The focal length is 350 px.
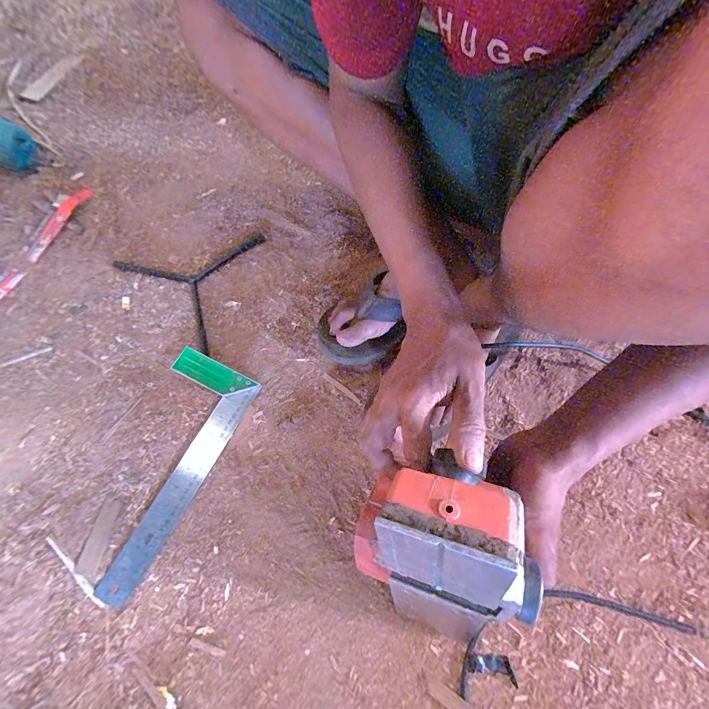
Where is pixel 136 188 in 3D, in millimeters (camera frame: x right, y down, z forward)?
(-436, -332, 696)

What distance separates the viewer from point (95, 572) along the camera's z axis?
0.419m

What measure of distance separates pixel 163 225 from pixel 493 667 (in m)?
0.817

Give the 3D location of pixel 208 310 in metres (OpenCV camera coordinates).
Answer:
(-0.236, -0.072, 0.564)

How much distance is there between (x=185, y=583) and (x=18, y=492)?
27.1cm

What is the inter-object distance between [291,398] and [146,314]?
0.942 feet

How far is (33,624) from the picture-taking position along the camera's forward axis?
40.3 centimetres

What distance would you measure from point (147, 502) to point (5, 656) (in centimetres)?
20.4

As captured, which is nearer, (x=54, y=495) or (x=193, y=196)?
(x=54, y=495)

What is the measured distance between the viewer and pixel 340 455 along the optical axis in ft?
1.537

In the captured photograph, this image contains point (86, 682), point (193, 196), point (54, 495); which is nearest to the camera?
point (86, 682)

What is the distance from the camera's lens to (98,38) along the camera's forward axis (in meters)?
0.932

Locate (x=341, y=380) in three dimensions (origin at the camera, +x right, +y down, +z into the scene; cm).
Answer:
(-1.9, 3.8, 50.6)

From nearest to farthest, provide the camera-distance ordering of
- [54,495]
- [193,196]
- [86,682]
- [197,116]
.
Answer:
[86,682], [54,495], [193,196], [197,116]

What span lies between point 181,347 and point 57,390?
0.188m

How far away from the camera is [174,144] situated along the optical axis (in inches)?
29.78

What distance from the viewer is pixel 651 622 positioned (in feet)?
1.267

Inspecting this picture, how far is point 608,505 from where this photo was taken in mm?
431

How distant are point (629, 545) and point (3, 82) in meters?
1.504

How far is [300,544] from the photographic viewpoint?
428 mm

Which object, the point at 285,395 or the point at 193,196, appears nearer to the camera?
the point at 285,395

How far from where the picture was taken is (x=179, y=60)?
34.83 inches

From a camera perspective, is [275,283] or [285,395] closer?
[285,395]
